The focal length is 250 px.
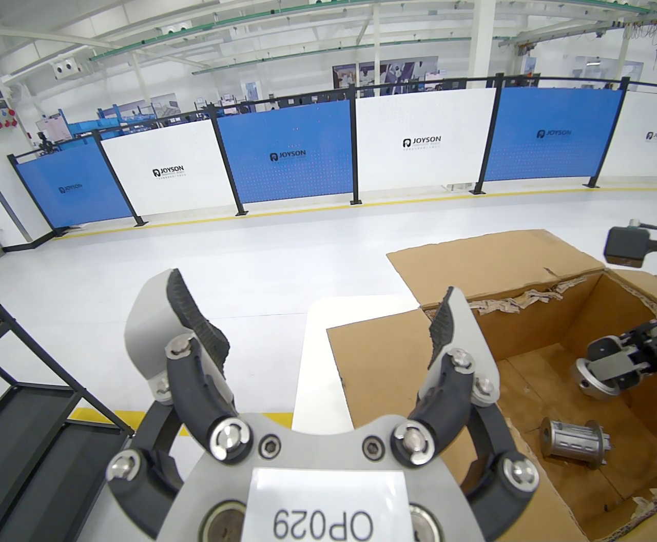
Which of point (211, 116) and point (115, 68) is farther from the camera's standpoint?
point (115, 68)

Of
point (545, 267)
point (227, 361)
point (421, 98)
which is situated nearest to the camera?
point (545, 267)

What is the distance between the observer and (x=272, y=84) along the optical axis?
7.86 metres

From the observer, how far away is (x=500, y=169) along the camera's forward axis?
2.67 meters

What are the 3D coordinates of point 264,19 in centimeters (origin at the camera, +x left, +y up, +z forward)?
(141.5, 652.6, 576.0)

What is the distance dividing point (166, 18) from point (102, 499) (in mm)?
9825

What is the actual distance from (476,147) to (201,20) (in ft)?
27.51

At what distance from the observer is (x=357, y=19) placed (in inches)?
270.50

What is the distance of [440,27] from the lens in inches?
278.99

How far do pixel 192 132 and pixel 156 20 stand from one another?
23.140ft

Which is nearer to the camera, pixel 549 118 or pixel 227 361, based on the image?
pixel 227 361

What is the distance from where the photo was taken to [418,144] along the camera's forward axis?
8.410ft

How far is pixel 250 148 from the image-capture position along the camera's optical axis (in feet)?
8.66

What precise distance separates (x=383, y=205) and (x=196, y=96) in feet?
28.29

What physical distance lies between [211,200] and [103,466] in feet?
9.09

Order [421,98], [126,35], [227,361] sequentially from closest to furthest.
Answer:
[227,361] → [421,98] → [126,35]

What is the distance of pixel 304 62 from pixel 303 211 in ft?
25.05

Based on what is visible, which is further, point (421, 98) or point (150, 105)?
point (150, 105)

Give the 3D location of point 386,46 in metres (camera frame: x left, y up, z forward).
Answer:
(-2.185, 7.638, 7.670)

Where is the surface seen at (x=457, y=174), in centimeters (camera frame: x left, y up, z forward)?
(-155.8, 117.1, 272.1)

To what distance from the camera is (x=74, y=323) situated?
65.65 inches

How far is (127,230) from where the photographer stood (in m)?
3.05

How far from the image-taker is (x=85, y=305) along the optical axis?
1830 millimetres
